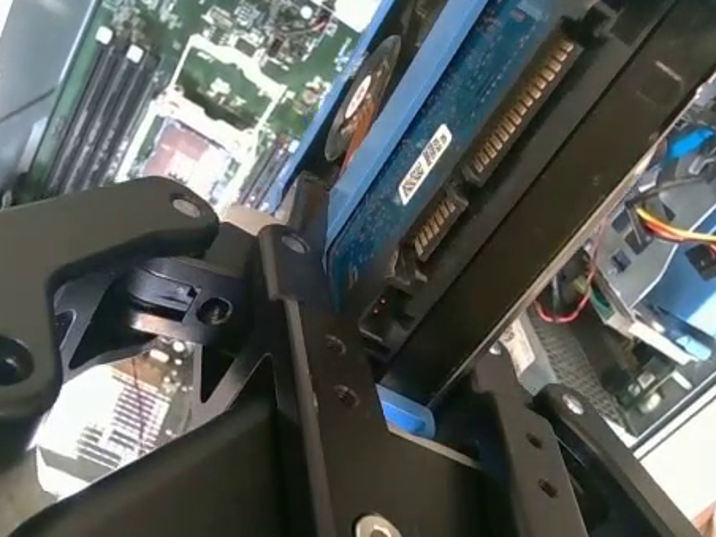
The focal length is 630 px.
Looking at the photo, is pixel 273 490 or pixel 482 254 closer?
pixel 273 490

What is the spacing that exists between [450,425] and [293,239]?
0.043m

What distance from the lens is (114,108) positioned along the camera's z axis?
415 millimetres

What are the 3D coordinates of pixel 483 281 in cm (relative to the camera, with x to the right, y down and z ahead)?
(2.0, 0.2, 10.1)

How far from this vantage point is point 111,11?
1.271 ft

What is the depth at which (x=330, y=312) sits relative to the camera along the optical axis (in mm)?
97

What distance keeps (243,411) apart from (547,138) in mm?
57

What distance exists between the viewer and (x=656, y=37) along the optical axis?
8.3cm

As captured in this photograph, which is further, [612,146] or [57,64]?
[57,64]

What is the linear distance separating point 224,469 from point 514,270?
2.11 inches

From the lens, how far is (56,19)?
1.099ft

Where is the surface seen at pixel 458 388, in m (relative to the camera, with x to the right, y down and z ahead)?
(0.018, 0.021, 0.110)

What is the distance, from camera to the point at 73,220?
0.285 feet

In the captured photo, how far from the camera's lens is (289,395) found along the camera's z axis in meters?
0.080

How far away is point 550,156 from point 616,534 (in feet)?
0.196

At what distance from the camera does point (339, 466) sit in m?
0.070

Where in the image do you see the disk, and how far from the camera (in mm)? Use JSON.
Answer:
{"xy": [472, 151], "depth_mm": 97}

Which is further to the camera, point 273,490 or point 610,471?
point 610,471
